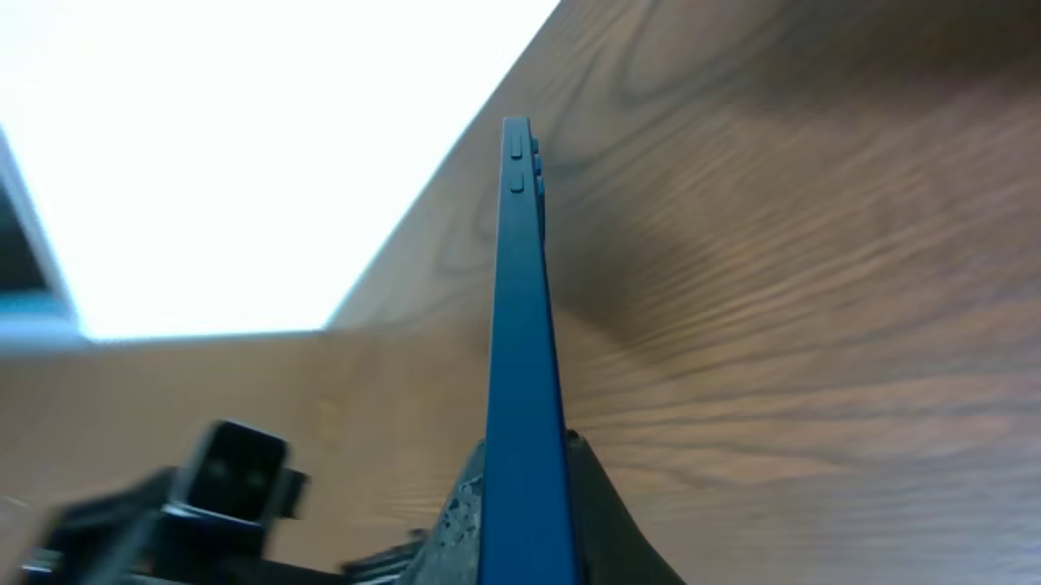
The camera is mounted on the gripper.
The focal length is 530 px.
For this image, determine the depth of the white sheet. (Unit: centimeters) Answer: 49.1
